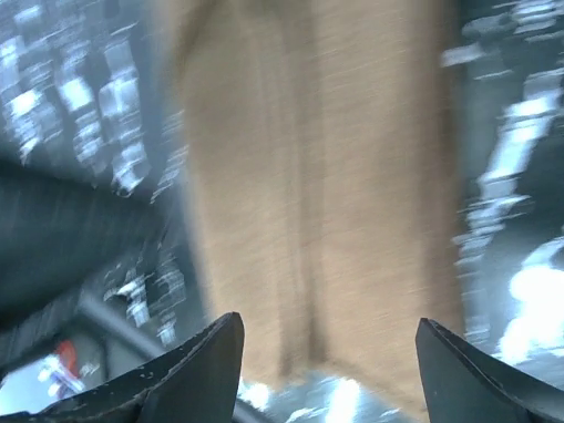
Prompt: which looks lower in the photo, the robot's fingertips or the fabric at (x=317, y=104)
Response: the robot's fingertips

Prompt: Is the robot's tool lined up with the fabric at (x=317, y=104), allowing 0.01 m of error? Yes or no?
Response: no

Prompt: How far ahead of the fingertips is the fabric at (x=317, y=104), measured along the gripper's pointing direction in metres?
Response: 0.110 m

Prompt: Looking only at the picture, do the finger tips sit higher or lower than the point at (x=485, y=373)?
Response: higher

